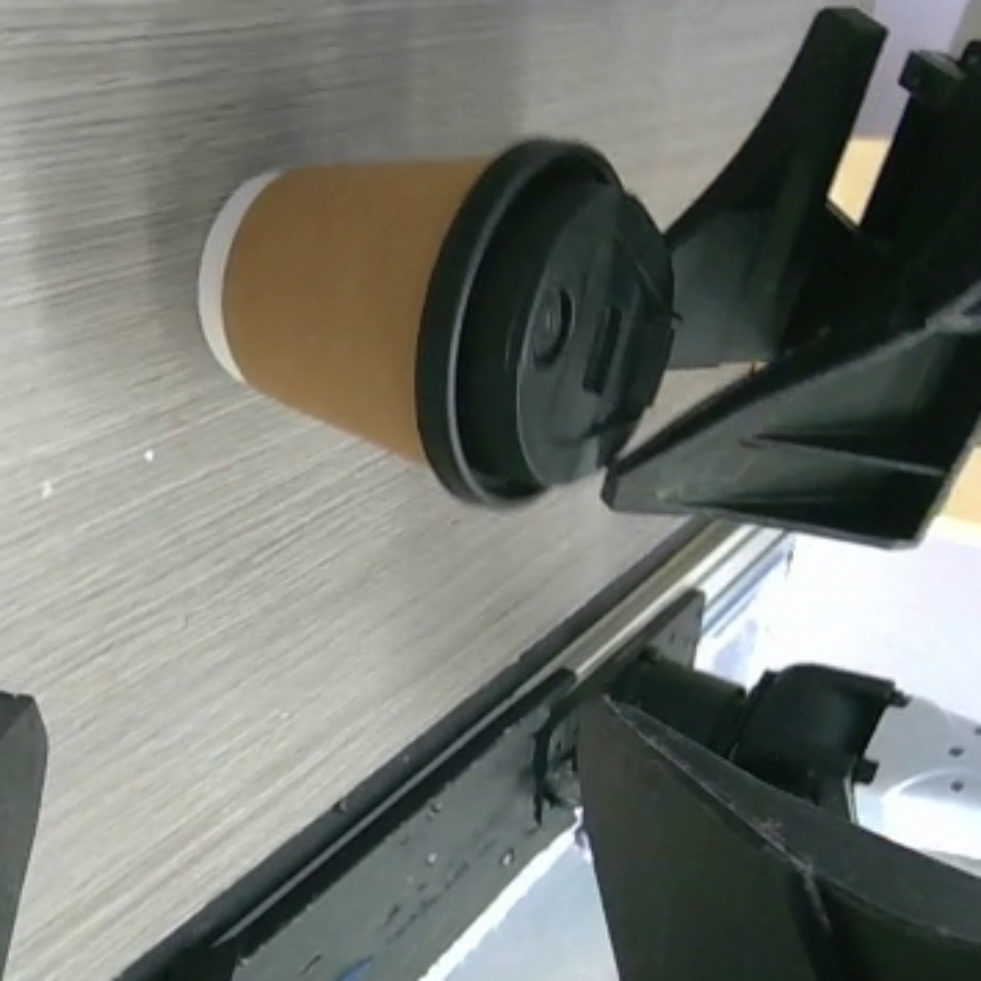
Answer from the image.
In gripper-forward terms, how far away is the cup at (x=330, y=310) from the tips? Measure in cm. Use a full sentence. Depth-wise, along the approach, the cup lies in front of the fingers by 13.3 cm.
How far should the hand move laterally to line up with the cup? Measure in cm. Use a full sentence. The side offset from the fingertips to the cup works out to 0.4 cm right.
